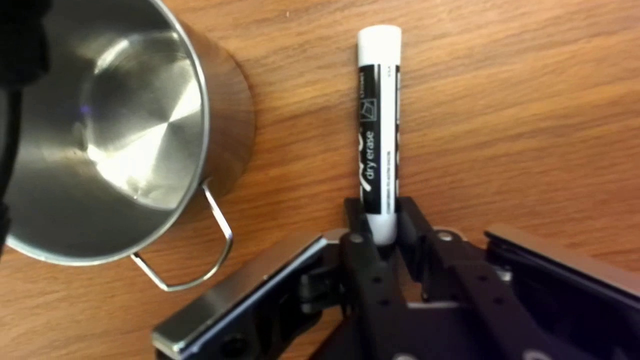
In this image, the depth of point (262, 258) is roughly 0.117 m.
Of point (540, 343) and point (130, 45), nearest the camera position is point (540, 343).
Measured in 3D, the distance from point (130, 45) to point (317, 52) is 0.094 m.
